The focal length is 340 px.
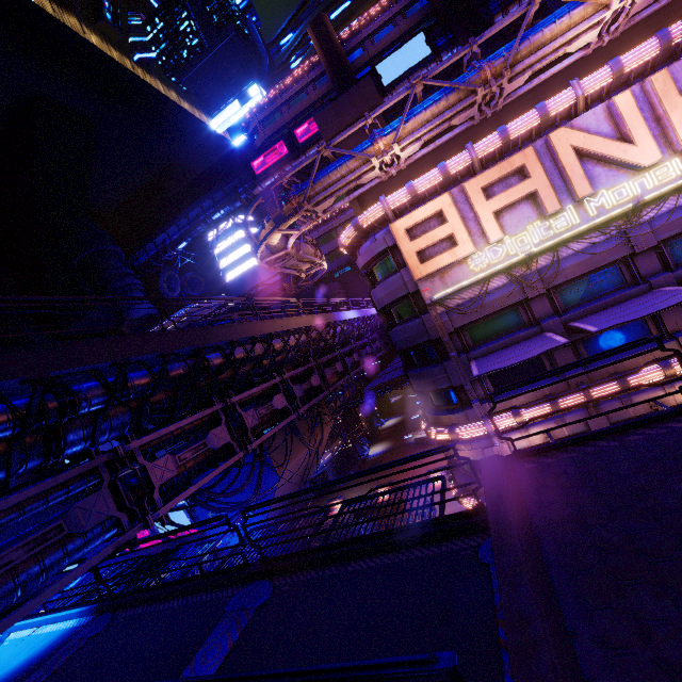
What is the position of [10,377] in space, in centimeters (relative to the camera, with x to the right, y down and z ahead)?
(-661, 73, 681)

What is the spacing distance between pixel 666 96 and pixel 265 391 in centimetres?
2216

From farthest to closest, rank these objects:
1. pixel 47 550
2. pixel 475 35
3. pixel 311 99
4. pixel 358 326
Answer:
pixel 311 99
pixel 475 35
pixel 358 326
pixel 47 550

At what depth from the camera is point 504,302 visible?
18.6 m

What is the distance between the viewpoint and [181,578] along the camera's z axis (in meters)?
8.62

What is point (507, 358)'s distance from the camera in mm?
15797

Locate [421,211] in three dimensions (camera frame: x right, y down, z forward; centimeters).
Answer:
(420, -676, 1781)

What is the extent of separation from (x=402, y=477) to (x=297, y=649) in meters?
37.2

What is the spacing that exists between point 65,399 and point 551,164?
21.1 meters

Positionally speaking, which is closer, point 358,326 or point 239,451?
point 239,451

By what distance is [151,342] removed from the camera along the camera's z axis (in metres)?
10.1

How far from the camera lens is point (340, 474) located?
1900 inches

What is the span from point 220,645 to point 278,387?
13.4m

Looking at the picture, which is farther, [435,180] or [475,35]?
[475,35]

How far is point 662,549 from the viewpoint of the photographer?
128 inches

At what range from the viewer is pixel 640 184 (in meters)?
15.4

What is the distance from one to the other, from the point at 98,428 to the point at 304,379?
14.9m

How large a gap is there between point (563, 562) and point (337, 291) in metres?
44.8

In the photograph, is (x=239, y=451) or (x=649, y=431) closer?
(x=649, y=431)

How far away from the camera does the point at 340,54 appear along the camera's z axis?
144 feet

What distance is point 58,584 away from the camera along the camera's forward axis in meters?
7.60

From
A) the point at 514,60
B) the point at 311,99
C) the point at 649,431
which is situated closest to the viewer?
the point at 649,431

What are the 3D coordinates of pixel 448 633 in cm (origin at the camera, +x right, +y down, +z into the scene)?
(129, 353, 412)
